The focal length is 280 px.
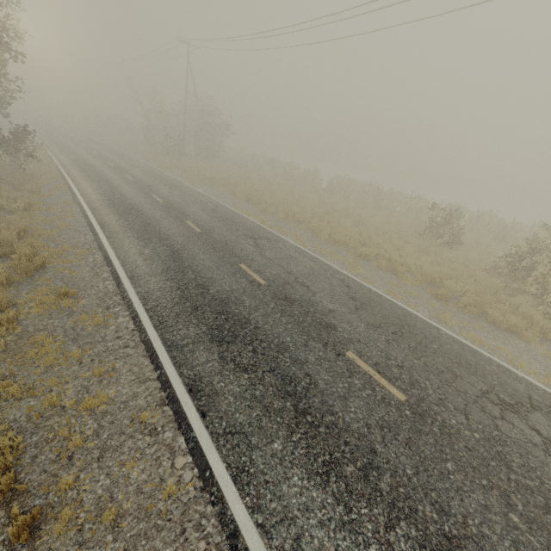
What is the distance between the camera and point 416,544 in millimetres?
3541

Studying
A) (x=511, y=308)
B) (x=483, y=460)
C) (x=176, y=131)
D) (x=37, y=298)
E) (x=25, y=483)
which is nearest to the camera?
(x=25, y=483)

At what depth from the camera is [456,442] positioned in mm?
4836

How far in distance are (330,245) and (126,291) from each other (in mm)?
9332

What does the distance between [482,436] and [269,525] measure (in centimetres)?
412

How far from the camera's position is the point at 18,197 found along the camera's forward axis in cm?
1338

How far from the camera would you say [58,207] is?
13.1 meters

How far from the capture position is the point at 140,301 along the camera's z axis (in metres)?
7.38

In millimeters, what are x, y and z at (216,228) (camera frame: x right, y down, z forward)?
(-2753, -2190, 12859)

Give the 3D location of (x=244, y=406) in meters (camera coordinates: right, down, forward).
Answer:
(-0.55, 2.38, 4.98)

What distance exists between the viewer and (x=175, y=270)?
8.94m

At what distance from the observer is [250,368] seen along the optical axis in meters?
5.77

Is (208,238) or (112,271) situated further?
(208,238)

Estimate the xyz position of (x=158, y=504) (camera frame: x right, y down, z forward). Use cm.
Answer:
(-158, 312, 374)

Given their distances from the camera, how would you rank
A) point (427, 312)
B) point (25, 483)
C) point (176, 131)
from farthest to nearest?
point (176, 131) > point (427, 312) > point (25, 483)

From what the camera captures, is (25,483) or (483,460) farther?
(483,460)

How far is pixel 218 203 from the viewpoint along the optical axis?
1719 centimetres

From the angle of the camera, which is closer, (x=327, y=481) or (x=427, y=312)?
(x=327, y=481)

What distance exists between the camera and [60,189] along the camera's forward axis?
1561 centimetres

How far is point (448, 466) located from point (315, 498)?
2.33m
